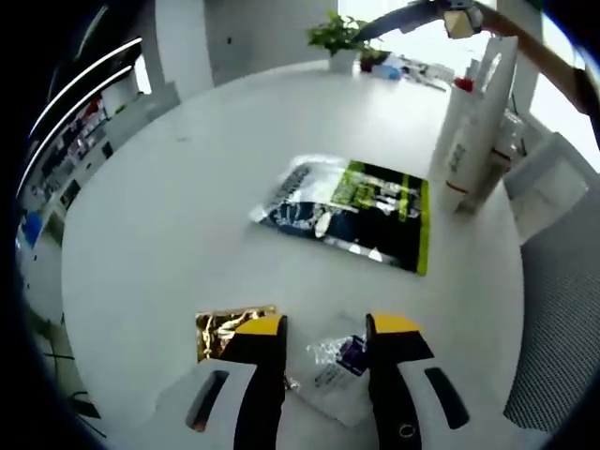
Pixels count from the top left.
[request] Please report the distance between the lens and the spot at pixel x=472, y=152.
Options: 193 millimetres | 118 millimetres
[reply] 118 millimetres
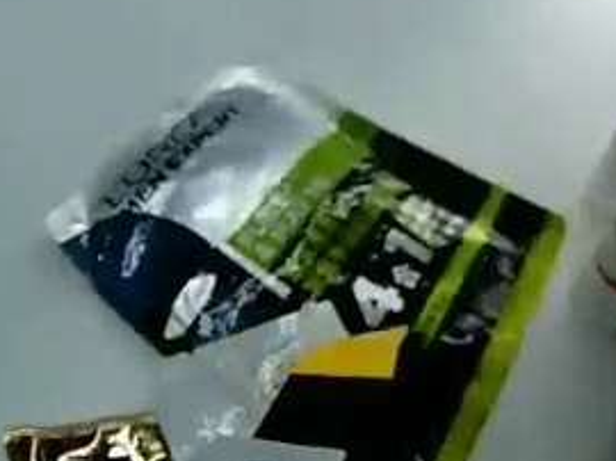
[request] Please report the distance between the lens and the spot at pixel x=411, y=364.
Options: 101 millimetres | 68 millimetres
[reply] 101 millimetres
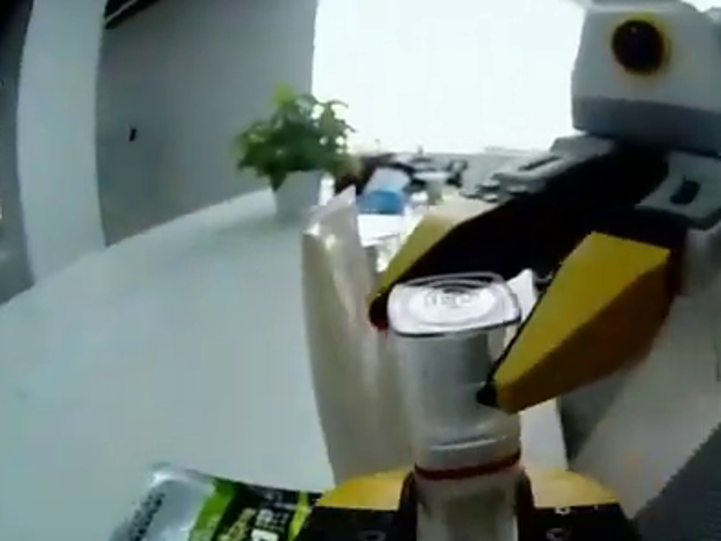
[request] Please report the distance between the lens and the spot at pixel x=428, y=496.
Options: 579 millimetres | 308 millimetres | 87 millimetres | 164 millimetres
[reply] 87 millimetres
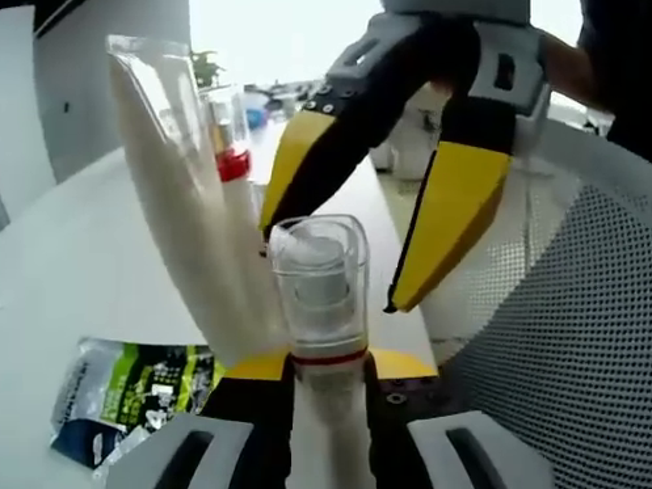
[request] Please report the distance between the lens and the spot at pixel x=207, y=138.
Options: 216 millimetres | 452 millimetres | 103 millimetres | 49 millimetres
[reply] 103 millimetres
